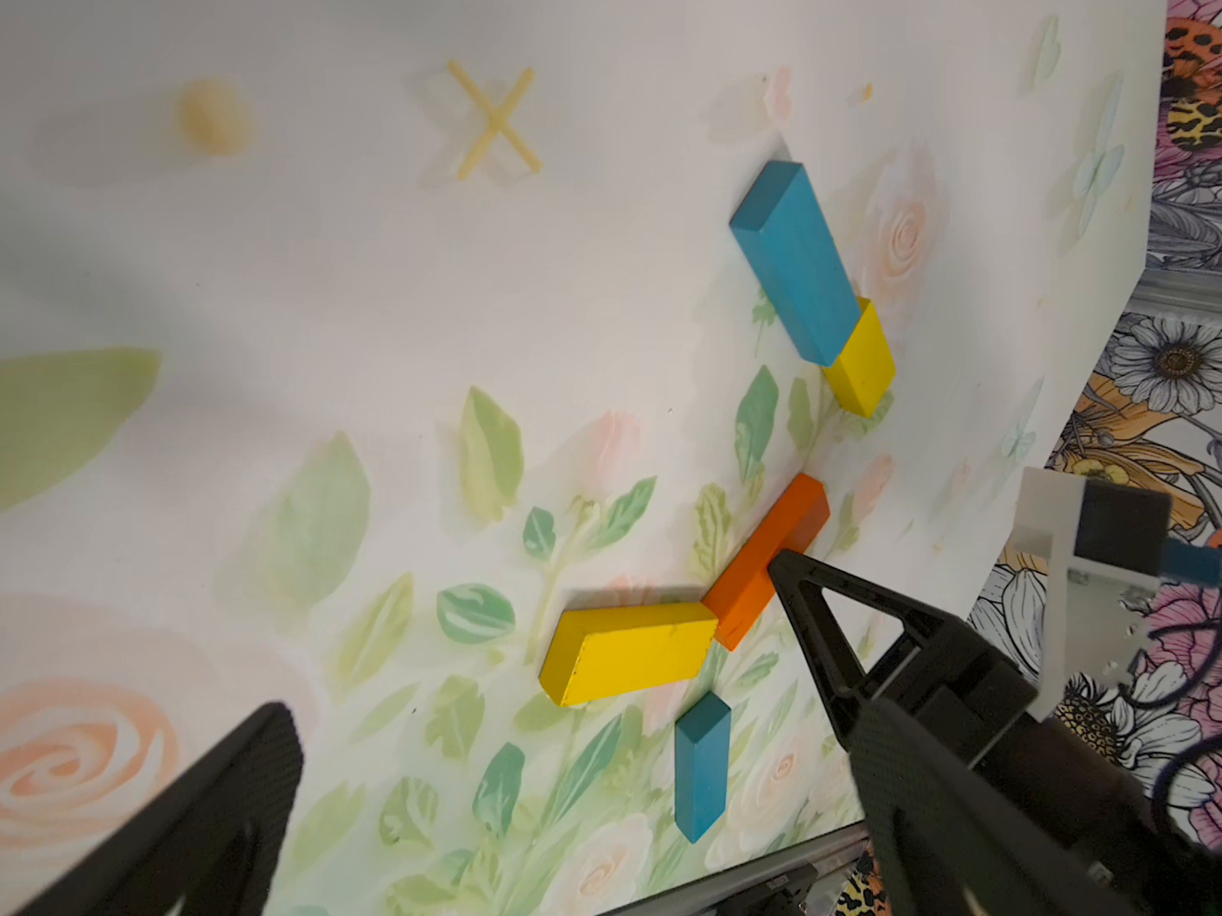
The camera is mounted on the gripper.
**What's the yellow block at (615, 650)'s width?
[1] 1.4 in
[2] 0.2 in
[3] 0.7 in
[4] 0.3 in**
[1] 1.4 in

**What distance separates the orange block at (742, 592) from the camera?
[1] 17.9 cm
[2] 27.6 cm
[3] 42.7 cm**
[2] 27.6 cm

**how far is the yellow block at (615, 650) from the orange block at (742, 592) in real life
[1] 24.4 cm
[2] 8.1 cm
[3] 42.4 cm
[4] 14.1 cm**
[2] 8.1 cm

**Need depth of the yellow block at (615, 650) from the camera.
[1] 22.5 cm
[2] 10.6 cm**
[1] 22.5 cm

